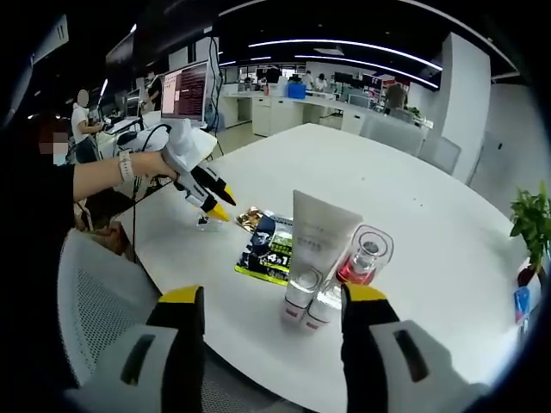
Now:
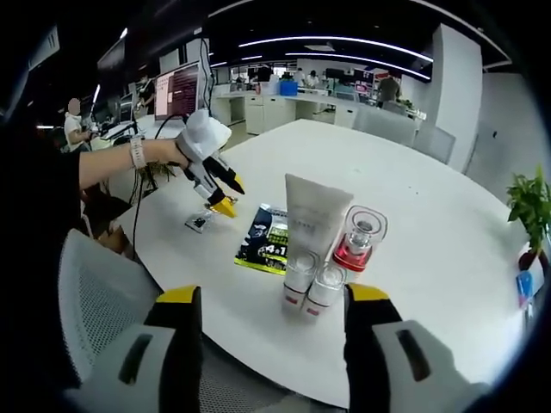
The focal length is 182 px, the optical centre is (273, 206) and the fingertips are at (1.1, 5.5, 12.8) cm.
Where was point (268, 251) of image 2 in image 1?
[269, 260]
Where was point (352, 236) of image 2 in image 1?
[357, 256]
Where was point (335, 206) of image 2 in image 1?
[342, 227]
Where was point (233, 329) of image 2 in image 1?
[232, 339]
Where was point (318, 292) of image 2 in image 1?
[319, 309]
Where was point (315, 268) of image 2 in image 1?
[318, 285]
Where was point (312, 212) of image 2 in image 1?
[318, 231]
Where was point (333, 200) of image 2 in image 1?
[341, 220]
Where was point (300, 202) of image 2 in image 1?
[307, 220]
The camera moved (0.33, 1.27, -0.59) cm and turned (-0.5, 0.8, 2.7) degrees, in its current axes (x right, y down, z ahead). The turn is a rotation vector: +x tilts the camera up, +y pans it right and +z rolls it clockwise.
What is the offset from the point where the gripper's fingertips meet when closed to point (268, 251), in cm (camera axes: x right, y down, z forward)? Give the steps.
Match in image 1: (269, 260)
Lens distortion: small
With the camera's turn undone = (269, 260) rotated by (0.5, -0.8, -2.7) degrees = (269, 258)
Parallax in y = 258 - 251 = 7 px, too small to triangulate
Estimated depth ~ 31.1 cm
Right of the camera ~ -1.0 cm
Down from the camera ~ 8.0 cm
Offset = (right, down, depth) - fingertips = (-1.0, 8.0, 31.1) - (1.1, 5.5, 12.8) = (-2.1, 2.5, 18.3) cm
Between the fingers? no
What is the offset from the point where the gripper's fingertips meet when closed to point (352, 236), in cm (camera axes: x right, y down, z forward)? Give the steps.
Match in image 1: (357, 256)
Lens distortion: too large to triangulate
Estimated depth ~ 14.6 cm
Right of the camera ~ 6.8 cm
Down from the camera ~ 2.6 cm
Offset = (right, down, depth) - fingertips = (6.8, 2.6, 14.6) - (1.1, 5.5, 12.8) = (5.7, -2.9, 1.8) cm
Between the fingers? no
